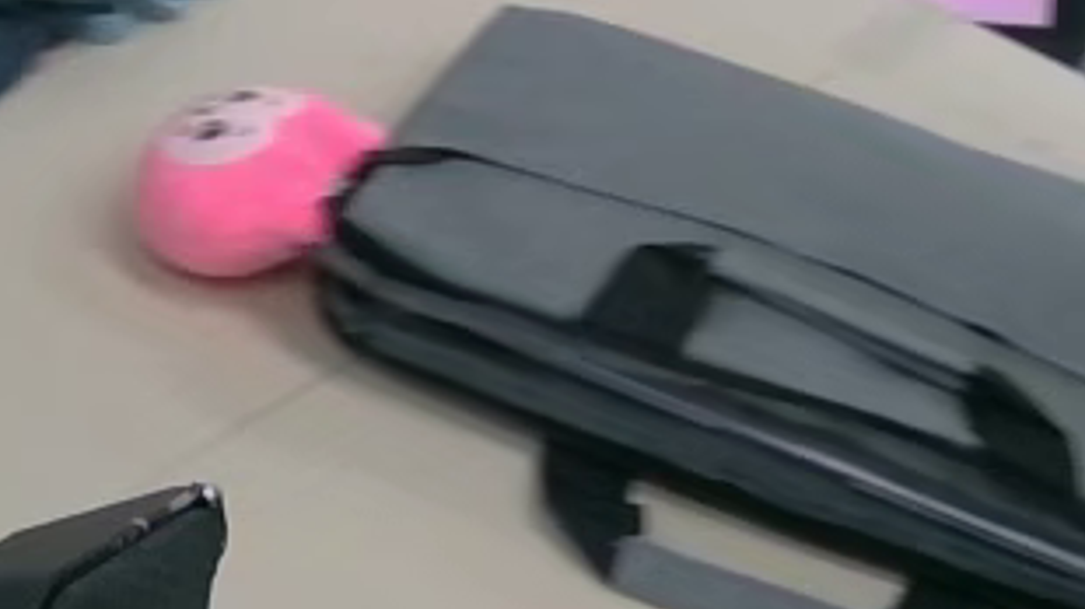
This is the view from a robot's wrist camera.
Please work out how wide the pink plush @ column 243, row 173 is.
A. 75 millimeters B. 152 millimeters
A. 75 millimeters
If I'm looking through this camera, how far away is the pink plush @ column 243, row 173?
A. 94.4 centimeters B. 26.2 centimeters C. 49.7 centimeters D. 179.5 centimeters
C. 49.7 centimeters
